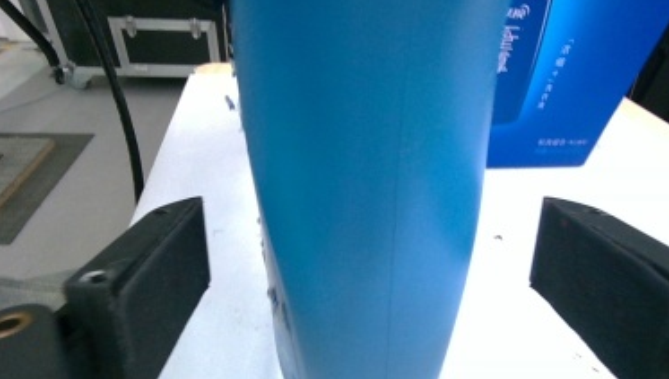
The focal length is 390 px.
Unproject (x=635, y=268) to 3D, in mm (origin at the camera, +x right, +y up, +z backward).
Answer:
(52, -14, -67)

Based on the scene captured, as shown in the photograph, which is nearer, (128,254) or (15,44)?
(128,254)

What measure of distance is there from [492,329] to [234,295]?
0.149 metres

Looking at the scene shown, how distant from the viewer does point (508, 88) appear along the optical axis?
0.299 m

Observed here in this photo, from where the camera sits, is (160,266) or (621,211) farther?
(621,211)

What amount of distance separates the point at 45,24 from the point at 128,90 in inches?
15.40

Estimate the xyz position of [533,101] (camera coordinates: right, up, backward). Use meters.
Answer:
(0.158, 0.070, -0.309)

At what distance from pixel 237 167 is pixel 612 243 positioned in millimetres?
288

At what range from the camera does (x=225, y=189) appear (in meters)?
0.302

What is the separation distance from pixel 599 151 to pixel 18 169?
1633 millimetres

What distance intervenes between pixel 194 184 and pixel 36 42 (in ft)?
6.417

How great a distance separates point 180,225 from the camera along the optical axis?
0.081 meters

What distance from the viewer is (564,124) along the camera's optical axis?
1.072ft

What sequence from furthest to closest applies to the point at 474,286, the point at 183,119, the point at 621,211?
the point at 183,119
the point at 621,211
the point at 474,286

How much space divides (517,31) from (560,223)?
0.231 metres

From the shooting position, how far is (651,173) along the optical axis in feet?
1.174

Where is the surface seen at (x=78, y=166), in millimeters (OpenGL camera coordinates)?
(-931, 85, -1399)

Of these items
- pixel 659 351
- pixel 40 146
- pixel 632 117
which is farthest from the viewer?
pixel 40 146

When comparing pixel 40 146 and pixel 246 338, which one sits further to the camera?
pixel 40 146

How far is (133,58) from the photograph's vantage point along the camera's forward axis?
173.7cm

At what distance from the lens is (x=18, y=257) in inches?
41.89

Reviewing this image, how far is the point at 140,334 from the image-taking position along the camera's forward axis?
2.56 inches

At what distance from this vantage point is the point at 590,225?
78 mm
